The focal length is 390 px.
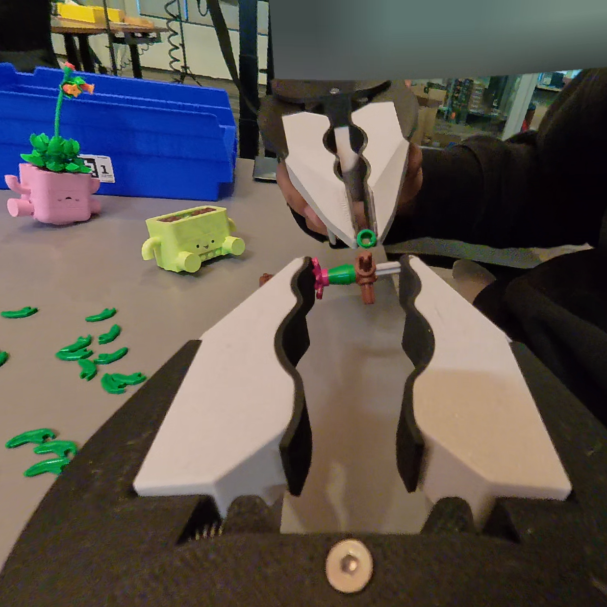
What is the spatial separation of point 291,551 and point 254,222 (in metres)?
0.43

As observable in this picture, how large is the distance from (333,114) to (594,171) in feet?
0.77

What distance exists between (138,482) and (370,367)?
0.22m

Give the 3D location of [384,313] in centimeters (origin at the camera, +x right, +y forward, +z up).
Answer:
(7.3, 33.0, -0.8)

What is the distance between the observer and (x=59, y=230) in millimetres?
412

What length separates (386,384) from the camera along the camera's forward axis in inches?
10.24

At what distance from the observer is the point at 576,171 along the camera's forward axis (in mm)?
310

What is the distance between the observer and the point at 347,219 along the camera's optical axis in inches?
6.54

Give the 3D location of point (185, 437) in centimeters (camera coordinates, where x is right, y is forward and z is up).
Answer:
(-2.0, 7.5, -2.4)

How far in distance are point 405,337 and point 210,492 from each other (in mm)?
63

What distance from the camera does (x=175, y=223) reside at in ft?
1.10

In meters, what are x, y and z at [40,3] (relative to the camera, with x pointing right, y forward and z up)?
(-1.175, 1.991, 1.385)

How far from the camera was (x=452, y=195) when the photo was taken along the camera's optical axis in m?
0.34

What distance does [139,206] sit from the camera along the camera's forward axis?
0.48 meters

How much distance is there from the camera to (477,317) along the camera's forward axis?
9.6 centimetres

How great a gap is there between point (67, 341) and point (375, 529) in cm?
22.4

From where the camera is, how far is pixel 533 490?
0.06 metres
